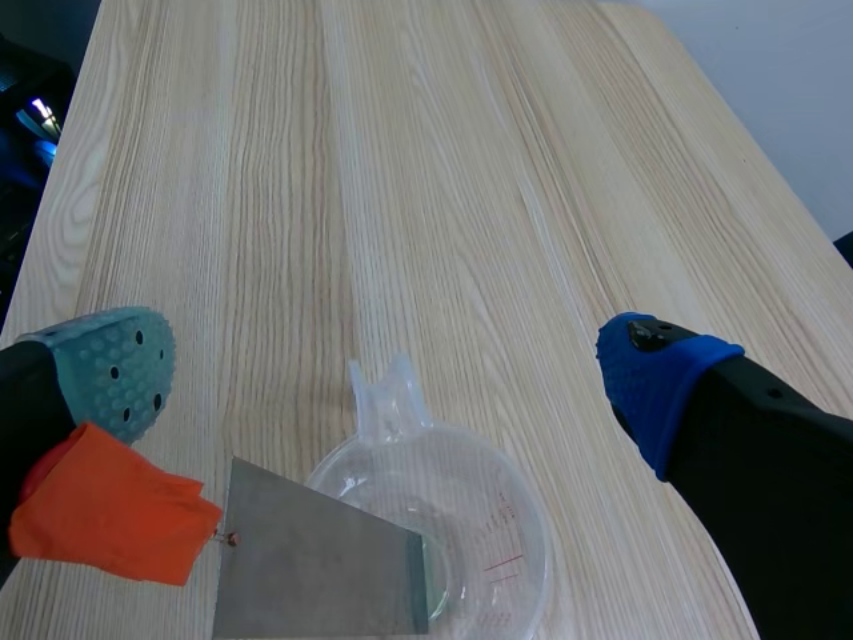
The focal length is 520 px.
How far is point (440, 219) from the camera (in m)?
0.383
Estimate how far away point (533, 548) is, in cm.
19.4
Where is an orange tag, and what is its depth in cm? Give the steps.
Position in the image: (104, 510)
Edges: (40, 481), (191, 564)
Size in pixels = √((191 - 40)² + (564 - 481)²) = 172 px
True size ≈ 2.2 cm
Distance = focal length × true size / size in pixels = 520 × 2.2 / 172 = 6.7 cm
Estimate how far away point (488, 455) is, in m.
0.203
